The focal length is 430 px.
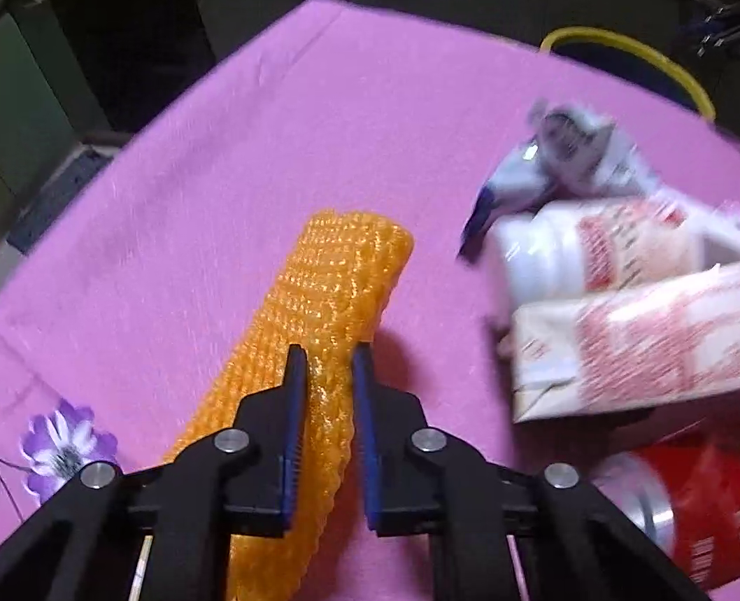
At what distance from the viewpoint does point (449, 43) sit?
327 mm

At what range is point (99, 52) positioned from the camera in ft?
3.27

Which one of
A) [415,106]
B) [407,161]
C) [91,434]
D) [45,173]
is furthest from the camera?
[45,173]

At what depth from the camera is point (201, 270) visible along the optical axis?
0.717ft

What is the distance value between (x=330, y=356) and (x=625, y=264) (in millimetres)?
103

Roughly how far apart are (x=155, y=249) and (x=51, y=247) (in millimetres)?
77

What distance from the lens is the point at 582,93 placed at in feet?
0.95

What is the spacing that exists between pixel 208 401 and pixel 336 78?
10.22 inches

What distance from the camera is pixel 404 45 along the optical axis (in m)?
0.32

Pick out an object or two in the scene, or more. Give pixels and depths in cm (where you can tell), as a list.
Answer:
- white bottle [589, 243]: 13.5 cm
- carton [673, 341]: 10.6 cm
- red can [729, 495]
- orange foam net [324, 313]
- crumpled wrapper [561, 159]: 19.9 cm
- pink tablecloth [219, 187]: 24.4 cm

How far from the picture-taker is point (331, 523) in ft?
0.52

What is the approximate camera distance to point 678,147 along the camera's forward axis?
25.5 cm

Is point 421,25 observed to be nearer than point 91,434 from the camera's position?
No

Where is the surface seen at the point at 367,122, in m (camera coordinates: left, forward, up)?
(0.000, 0.271, 0.118)

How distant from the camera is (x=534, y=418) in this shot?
12.7cm

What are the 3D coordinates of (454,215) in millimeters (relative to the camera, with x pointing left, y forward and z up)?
(-47, 230, 46)

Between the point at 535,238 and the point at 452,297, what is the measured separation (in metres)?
0.07

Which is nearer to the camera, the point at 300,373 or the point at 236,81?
the point at 300,373
